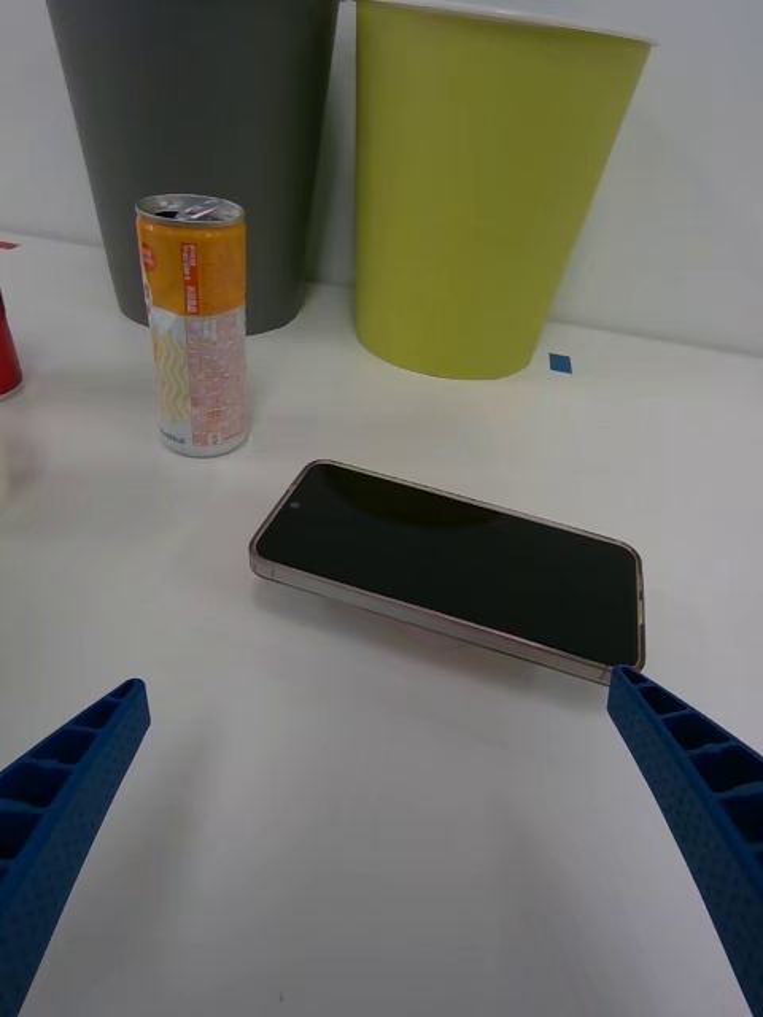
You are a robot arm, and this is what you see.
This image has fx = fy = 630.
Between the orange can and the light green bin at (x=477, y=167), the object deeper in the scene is the light green bin.
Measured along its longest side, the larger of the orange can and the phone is the phone.
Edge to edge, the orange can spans 4.8 centimetres.
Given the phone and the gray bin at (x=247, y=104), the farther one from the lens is the gray bin.
